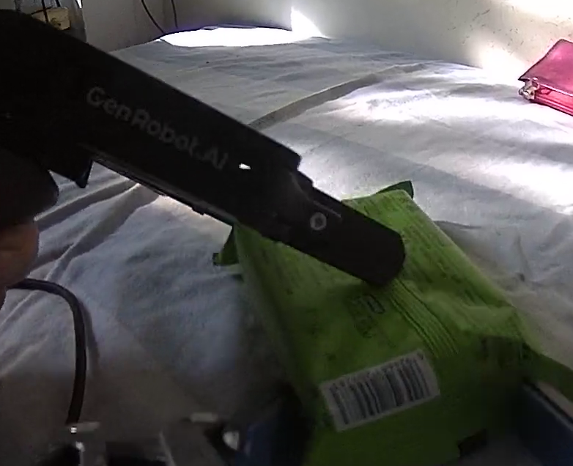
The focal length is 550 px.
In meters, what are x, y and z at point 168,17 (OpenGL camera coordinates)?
(-0.206, 0.345, -0.828)

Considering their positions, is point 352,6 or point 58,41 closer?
point 58,41

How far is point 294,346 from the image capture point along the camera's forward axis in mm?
129

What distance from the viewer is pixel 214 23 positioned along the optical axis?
30.27 inches

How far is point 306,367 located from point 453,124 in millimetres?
270

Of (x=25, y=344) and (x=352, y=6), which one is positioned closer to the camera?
(x=25, y=344)

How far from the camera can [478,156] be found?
29.9 cm

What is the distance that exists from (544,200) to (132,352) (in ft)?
0.666

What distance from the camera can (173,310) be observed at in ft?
0.679

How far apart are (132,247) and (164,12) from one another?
69.4 centimetres

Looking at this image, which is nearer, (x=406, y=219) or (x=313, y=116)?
(x=406, y=219)

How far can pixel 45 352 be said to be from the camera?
19.5cm

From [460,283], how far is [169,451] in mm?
91

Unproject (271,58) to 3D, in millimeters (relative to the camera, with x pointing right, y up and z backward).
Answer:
(-21, 176, -537)

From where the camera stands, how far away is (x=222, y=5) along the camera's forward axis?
2.435 feet

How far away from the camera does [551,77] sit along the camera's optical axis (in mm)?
380

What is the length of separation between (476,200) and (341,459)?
0.177 meters

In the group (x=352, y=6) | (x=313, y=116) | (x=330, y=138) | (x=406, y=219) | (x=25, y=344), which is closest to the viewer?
(x=406, y=219)

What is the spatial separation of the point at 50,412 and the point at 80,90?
0.112 metres

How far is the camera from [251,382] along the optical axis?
17.2 centimetres

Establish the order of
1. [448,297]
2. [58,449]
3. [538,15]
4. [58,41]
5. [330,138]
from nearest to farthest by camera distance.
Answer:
[58,449], [58,41], [448,297], [330,138], [538,15]

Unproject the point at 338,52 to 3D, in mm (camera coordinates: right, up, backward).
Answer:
(48, 187, -544)

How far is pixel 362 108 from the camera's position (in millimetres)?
379
